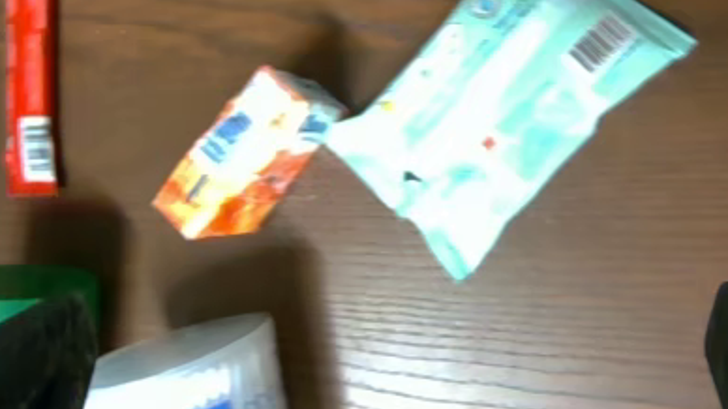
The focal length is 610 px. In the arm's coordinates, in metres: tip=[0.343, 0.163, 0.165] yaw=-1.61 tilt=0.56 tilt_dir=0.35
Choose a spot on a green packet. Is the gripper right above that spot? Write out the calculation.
Green packet: pixel (548, 45)
Spot straight below the gripper: (481, 237)
Offset right in the picture ≈ 0.028 m
Offset up in the picture ≈ 0.075 m
Picture right, in the arm's axes = (cos(yaw), sin(yaw)) = (cos(-1.61), sin(-1.61)) = (-0.039, -0.999)
Picture up, in the arm's axes = (-sin(yaw), cos(yaw)) = (0.999, -0.039)
Move = offset right · picture right + offset up · picture up = 0.028 · (-0.039, -0.999) + 0.075 · (0.999, -0.039) = (0.074, -0.031) m
Target = tip + move = (0.343, 0.163) + (0.074, -0.031) = (0.417, 0.132) m
Length of the move = √(0.074² + (-0.031)²) = 0.080 m
Lined up (within 0.02 m)? 0.080 ≥ 0.02, so no
